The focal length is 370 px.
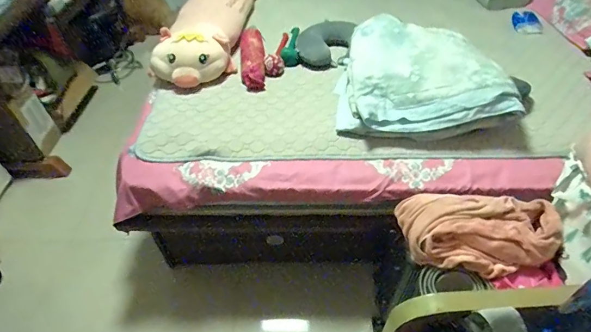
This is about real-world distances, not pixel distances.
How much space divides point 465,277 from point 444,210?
16.3 cm

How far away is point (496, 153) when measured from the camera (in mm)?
1176

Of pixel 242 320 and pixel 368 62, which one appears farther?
pixel 242 320

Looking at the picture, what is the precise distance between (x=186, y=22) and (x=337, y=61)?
0.612m

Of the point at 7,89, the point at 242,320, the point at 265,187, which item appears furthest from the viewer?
the point at 7,89

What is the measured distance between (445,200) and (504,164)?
1.214 ft

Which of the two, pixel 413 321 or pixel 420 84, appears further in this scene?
pixel 420 84

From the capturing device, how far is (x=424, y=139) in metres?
1.184

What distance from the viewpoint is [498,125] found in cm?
113.8

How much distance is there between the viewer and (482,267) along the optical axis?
0.863 m

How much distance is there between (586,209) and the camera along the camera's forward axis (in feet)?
2.590

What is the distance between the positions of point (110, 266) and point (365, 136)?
1263 millimetres

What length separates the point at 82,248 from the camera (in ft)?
5.418

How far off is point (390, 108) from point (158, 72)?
2.983ft

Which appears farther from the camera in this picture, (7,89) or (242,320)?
(7,89)

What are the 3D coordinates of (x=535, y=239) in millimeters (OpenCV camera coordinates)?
(546, 168, 838)

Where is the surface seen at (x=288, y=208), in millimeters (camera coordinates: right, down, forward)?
(-25, 144, 1258)

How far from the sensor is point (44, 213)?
69.58 inches

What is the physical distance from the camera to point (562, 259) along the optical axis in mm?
822

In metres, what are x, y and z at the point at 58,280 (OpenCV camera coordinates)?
(-1.040, 0.503, 1.614)

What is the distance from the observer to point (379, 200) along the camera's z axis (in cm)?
116.6

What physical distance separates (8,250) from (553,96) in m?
2.288

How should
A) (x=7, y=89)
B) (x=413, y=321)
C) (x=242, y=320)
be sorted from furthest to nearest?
(x=7, y=89) > (x=242, y=320) > (x=413, y=321)
